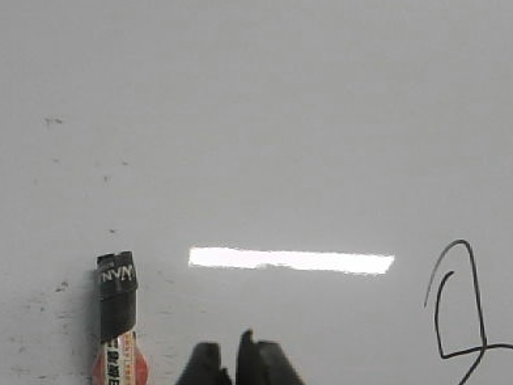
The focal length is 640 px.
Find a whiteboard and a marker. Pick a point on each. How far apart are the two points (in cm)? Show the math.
Whiteboard: pixel (34, 117), depth ≈ 36.4 cm
Marker: pixel (118, 375), depth ≈ 33.7 cm
Difference across the image ≈ 14.9 cm
Depth difference = 36.4 − 33.7 = 2.7 cm
Total distance = √(difference across the image² + depth difference²) = √(14.9² + 2.7²) = 15.1 cm
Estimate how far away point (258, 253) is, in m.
0.378
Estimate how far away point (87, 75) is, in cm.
36.9
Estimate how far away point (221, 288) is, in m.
0.374
